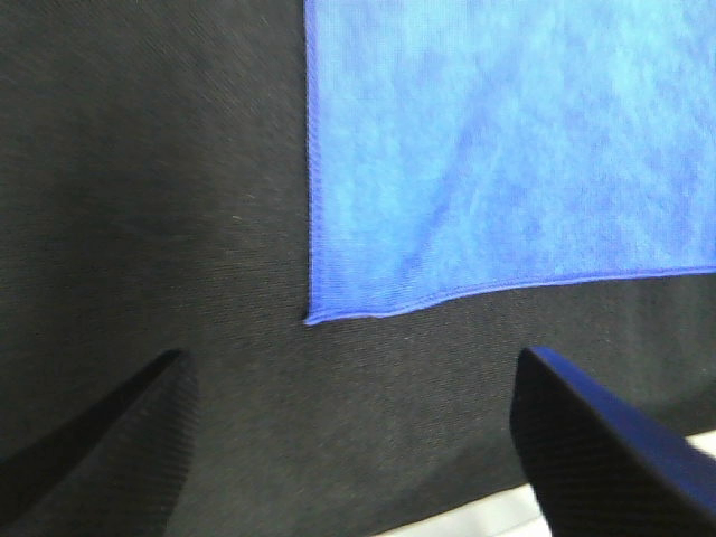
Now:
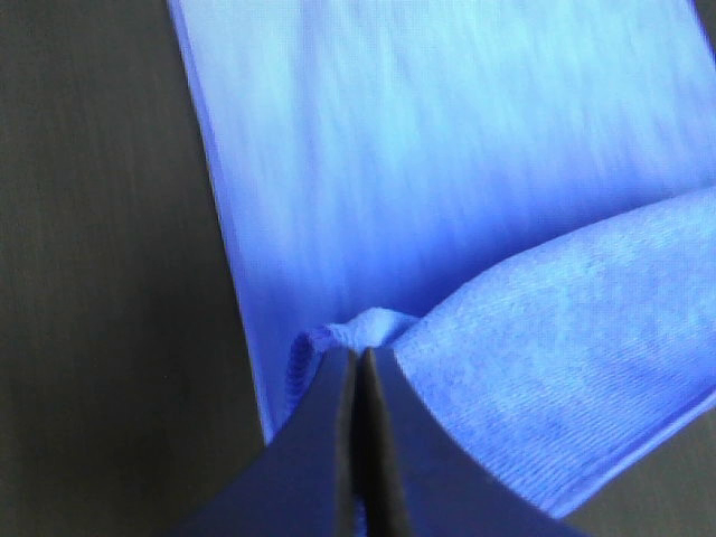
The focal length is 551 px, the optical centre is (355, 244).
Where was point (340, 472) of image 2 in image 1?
on the gripper
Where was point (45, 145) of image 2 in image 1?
out of view
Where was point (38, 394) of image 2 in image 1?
out of view
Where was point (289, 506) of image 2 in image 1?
on the gripper
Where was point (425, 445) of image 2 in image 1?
on the gripper
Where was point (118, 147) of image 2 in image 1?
out of view
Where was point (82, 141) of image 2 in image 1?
out of view
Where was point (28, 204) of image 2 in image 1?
out of view
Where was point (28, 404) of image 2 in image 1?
out of view
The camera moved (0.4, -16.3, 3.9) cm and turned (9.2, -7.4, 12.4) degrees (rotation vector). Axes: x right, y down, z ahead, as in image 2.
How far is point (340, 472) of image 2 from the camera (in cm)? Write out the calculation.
In image 1: it moves with the camera, so can't triangulate
Estimated depth ~ 7.3 cm
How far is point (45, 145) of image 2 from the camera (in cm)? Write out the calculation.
In image 1: out of view, so can't triangulate
Estimated depth ~ 21.4 cm
